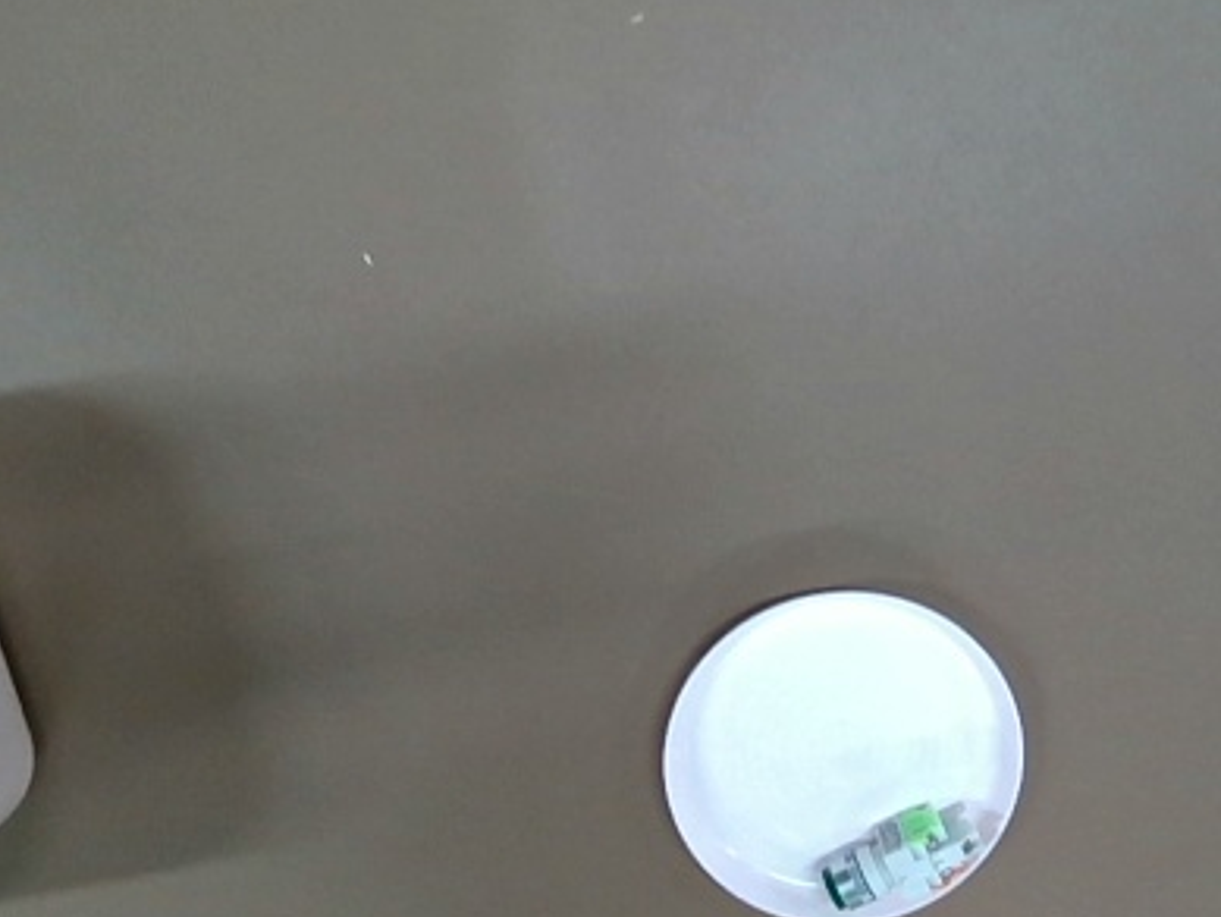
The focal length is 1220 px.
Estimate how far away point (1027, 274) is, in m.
0.586
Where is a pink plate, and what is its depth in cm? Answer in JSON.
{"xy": [827, 723], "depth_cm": 63.2}
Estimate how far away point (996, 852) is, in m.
0.658
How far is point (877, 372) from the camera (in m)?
0.595
